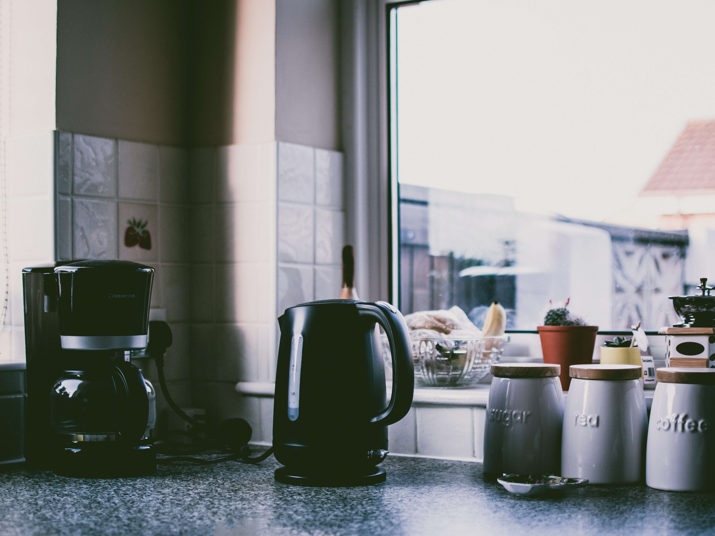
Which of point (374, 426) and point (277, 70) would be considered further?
point (277, 70)

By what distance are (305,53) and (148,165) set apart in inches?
15.9

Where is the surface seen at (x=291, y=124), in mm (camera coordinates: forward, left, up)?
(1681, 136, 297)

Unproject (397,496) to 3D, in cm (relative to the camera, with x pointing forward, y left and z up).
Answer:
(115, -6, -33)

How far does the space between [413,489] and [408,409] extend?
13 cm

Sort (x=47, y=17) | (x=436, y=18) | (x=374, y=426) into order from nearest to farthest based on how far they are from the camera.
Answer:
(x=374, y=426), (x=47, y=17), (x=436, y=18)

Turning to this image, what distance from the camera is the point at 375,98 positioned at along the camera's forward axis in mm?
1825

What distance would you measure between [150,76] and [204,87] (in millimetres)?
118

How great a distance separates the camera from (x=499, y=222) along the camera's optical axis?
1.70 meters

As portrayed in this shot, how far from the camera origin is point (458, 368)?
151 cm

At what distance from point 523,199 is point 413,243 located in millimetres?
264

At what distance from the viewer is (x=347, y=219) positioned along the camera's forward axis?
1.80 m

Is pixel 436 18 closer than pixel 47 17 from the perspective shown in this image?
No

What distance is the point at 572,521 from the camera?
100 centimetres

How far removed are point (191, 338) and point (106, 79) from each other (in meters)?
0.56

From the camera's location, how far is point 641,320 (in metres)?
1.56

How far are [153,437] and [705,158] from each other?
1145mm

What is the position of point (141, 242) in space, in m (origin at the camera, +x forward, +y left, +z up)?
(1.64, 0.44, 0.05)

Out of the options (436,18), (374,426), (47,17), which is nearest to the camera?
(374,426)

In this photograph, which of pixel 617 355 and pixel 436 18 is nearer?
pixel 617 355

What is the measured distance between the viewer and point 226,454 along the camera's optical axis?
1.51 meters

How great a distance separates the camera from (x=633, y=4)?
1596 mm

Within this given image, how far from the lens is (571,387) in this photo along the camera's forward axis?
122 cm
